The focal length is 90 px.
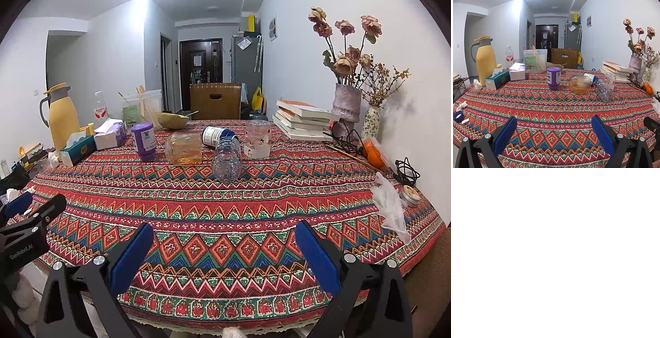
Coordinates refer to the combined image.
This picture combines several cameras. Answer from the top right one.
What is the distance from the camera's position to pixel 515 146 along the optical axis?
163 millimetres

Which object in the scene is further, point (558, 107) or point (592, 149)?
point (558, 107)

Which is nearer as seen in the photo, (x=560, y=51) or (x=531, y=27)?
(x=560, y=51)

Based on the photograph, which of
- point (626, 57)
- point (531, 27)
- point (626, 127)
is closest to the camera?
point (626, 127)

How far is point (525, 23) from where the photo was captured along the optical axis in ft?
8.753

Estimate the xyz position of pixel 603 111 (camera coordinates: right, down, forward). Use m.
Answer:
(0.172, 0.098, 0.292)

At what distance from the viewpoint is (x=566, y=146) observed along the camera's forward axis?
17.5 centimetres

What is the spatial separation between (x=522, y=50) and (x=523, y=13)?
138.4 centimetres

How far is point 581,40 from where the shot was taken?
9.103 ft

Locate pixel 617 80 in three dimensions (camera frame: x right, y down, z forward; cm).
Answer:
(45.9, -3.4, 59.3)

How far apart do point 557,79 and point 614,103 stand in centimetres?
28.0

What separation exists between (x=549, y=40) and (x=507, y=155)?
4.962 m

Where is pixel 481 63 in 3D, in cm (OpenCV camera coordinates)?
(-43.5, -12.9, 39.8)

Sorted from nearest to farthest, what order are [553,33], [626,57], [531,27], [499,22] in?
[626,57], [499,22], [531,27], [553,33]

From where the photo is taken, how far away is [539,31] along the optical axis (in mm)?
4226

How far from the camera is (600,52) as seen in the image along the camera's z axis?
1577 millimetres

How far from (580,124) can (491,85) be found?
1.496 feet

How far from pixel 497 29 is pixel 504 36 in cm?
42.3

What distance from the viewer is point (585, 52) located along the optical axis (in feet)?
8.376

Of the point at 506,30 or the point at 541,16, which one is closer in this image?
the point at 506,30

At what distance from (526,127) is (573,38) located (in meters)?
3.203

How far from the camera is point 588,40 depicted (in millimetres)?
2227

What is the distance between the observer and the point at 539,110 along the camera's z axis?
293 mm
